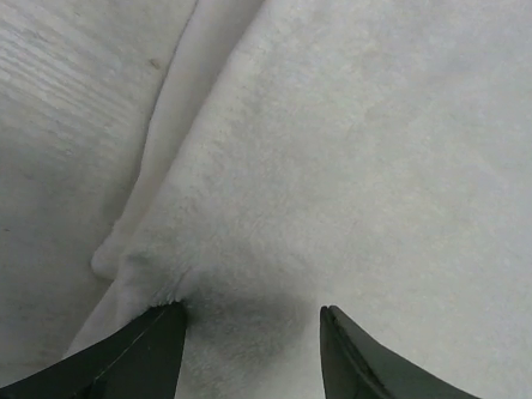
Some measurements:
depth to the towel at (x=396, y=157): 192mm.
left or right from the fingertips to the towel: Right.
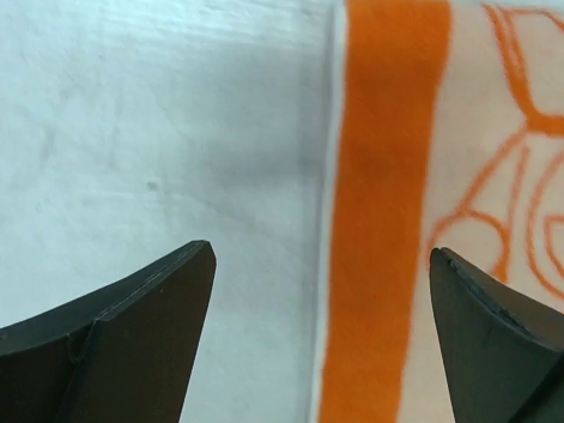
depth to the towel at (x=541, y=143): 246mm.
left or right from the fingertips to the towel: Right.
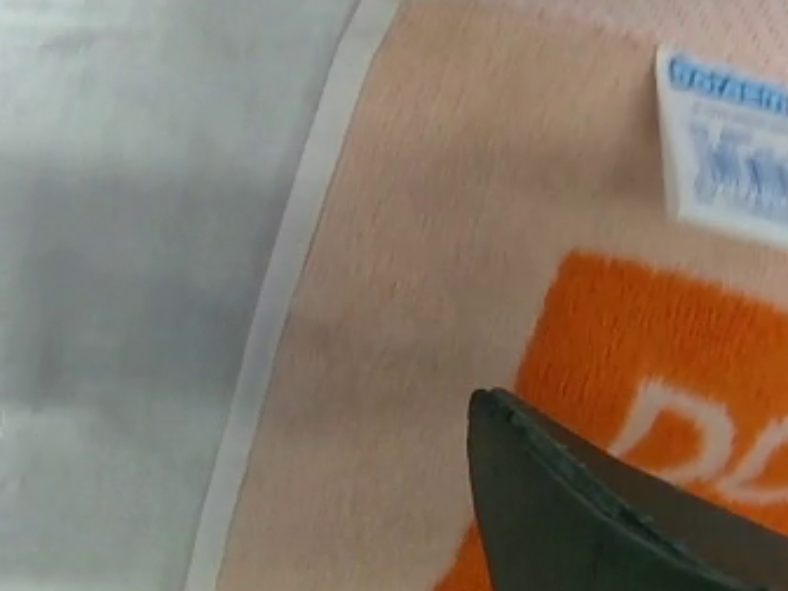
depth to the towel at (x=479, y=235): 173mm.
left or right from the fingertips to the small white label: Right.
